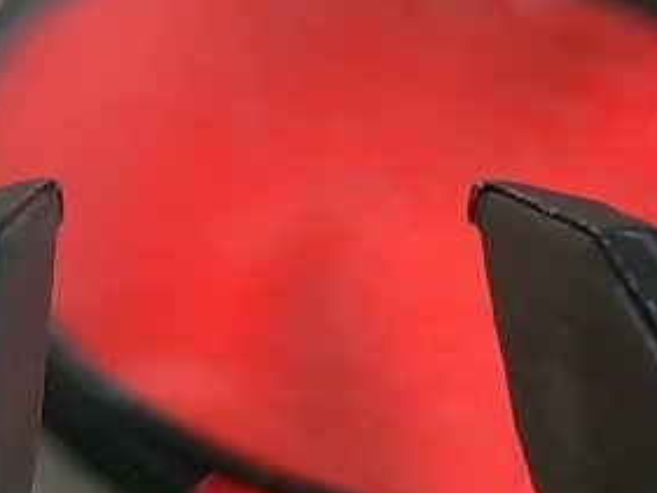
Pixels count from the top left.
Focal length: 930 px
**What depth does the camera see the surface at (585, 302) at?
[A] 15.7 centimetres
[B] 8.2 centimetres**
B

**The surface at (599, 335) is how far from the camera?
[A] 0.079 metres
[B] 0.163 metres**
A

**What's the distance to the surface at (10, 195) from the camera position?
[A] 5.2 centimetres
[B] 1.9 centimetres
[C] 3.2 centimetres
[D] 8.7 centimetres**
D

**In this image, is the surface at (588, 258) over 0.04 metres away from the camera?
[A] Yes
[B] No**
A

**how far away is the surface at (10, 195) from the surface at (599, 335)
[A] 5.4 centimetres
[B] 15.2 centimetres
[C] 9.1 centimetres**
A

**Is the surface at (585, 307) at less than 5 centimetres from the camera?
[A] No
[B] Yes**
A

